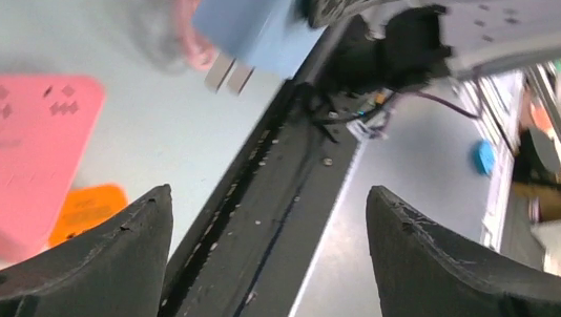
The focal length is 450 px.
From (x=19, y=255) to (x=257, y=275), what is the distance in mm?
241

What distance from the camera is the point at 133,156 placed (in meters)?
0.38

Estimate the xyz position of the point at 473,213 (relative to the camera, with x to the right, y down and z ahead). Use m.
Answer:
(0.355, 0.101, 0.842)

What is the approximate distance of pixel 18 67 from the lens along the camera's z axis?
317 mm

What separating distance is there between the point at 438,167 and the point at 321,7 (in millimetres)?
685

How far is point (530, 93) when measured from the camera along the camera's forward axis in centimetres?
132.1

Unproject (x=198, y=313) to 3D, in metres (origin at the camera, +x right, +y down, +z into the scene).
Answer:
(-0.072, 0.135, 0.399)

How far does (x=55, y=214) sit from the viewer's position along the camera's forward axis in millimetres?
264

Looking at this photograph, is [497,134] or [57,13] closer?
[57,13]

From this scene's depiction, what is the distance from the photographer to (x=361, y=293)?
571 mm

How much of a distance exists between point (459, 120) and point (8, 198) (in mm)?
784

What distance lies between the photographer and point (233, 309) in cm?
42.5

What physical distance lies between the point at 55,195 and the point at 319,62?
14.51 inches

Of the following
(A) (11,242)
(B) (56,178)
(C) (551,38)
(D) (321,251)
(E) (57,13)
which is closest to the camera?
(A) (11,242)

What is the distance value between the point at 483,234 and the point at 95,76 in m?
0.77

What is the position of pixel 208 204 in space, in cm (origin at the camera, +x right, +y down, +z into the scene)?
(-6.8, 4.2, 42.5)

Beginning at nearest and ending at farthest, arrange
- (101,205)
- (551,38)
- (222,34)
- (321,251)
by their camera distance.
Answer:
(222,34), (101,205), (551,38), (321,251)

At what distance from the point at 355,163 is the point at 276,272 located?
196 millimetres

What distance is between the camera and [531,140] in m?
1.90

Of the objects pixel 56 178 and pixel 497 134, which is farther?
pixel 497 134

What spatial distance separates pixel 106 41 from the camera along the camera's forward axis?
0.37 metres

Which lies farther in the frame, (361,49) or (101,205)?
(361,49)

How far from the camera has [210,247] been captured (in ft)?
1.38
